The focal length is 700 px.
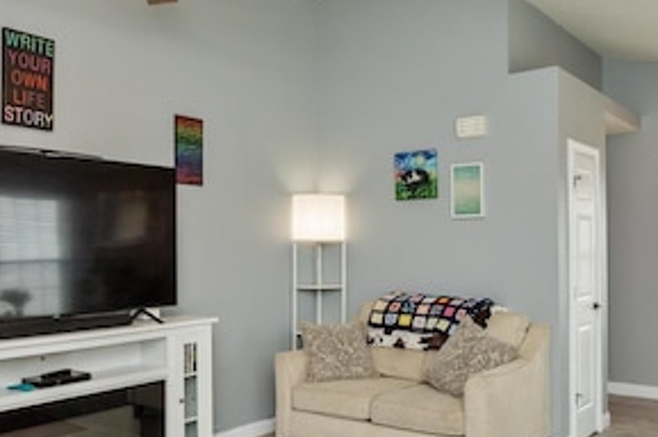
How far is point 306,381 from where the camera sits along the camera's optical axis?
14.2 ft

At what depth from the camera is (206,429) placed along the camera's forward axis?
3983 mm

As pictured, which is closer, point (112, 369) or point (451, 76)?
point (112, 369)

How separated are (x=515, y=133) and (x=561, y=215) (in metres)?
0.60

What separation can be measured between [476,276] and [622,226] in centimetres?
210

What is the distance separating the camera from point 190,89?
463 cm

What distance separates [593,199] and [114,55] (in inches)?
124

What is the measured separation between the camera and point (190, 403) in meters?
3.98

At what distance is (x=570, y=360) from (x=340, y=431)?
59.8 inches

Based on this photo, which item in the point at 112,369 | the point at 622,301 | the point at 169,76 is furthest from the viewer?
the point at 622,301

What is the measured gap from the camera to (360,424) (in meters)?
3.93

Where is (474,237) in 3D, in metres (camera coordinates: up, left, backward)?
(-0.13, -0.98, -4.56)

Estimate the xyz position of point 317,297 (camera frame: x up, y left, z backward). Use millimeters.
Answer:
(-608, 65, -5303)

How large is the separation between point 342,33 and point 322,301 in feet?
6.59

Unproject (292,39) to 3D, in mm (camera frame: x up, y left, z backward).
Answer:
(1290, 233, -5366)

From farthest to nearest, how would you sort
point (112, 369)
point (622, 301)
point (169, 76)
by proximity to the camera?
point (622, 301), point (169, 76), point (112, 369)

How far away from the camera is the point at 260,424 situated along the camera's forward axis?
487 cm

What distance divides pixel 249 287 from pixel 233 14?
183 centimetres

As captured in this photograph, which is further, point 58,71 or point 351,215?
point 351,215

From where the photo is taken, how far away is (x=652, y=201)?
18.7 feet

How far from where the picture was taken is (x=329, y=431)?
4.04m

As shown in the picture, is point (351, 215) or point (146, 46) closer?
point (146, 46)

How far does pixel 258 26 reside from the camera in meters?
5.11
